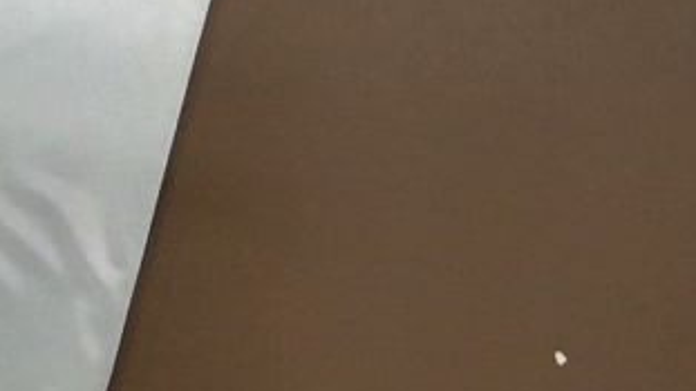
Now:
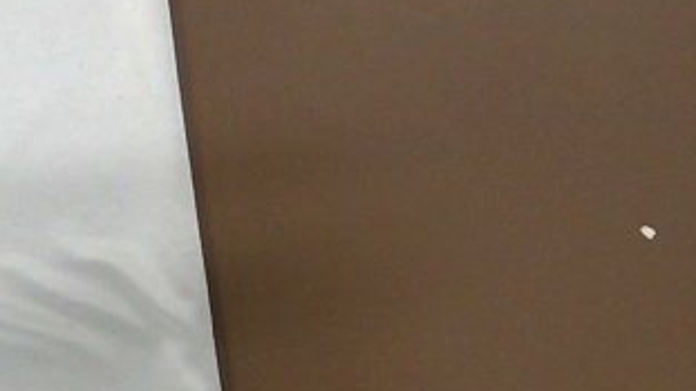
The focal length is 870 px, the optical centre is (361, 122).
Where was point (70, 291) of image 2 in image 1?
[3, 215]
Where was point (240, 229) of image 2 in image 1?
[195, 218]
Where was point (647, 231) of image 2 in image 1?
[560, 357]
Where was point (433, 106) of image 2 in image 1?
[421, 174]
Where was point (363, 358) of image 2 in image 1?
[261, 380]
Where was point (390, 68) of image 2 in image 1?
[397, 124]
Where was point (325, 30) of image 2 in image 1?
[352, 66]
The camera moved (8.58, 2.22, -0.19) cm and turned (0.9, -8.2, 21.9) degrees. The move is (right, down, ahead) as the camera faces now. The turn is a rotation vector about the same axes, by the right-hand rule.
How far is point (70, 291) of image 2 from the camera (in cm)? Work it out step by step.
Match in image 1: (3, 215)
Lens distortion: small
Corrected for the turn = (3, 215) rotated by (-0.9, 8.2, -21.9) degrees = (197, 323)
Parallax in x = 197 - 70 = 127 px
Pixels from centre = 197 - 361 = -164 px
Depth = (focal length × move right - pixels from centre × move ahead) / parallax = (870 × 8.58 - (-164) × (-0.19)) / 127 = (7464.6 - 31.16) / 127 = 7433.44 / 127 = 58.5 cm
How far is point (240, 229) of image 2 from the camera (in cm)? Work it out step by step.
Match in image 1: (195, 218)
Lens distortion: small
Corrected for the turn = (195, 218) rotated by (-0.9, 8.2, -21.9) degrees = (368, 261)
Parallax in x = 368 - 240 = 128 px
Pixels from centre = 368 - 361 = 7 px
Depth = (focal length × move right - pixels from centre × move ahead) / parallax = (870 × 8.58 - 7 × (-0.19)) / 128 = (7464.6 - (-1.33)) / 128 = 7465.93 / 128 = 58.3 cm
